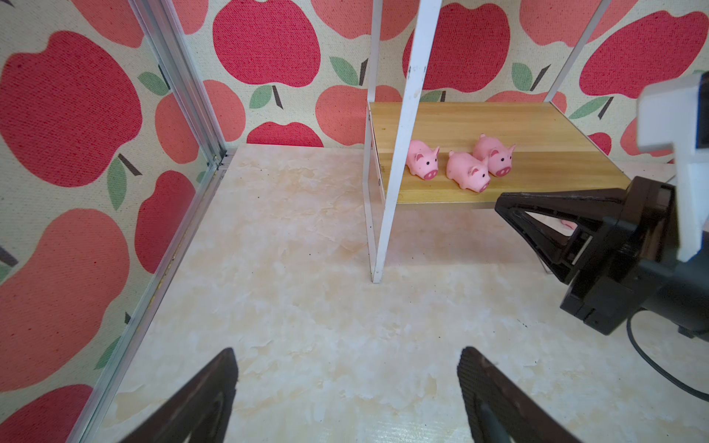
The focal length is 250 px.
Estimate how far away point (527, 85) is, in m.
0.490
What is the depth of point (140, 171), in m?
0.396
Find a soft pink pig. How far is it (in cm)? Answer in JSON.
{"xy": [466, 170], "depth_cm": 26.2}
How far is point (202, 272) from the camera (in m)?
0.382
